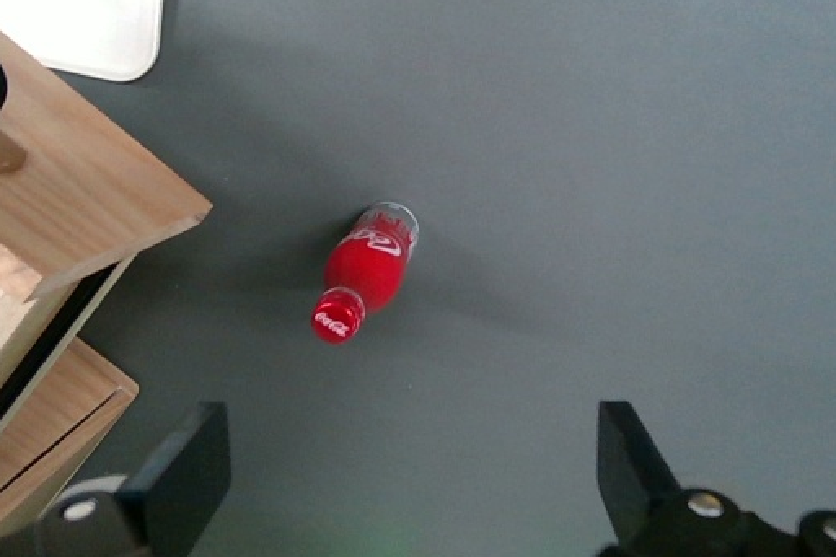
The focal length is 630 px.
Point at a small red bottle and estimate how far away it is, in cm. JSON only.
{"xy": [364, 272], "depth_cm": 40.9}
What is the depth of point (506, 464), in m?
0.595
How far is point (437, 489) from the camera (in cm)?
60.6
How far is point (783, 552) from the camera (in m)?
0.093
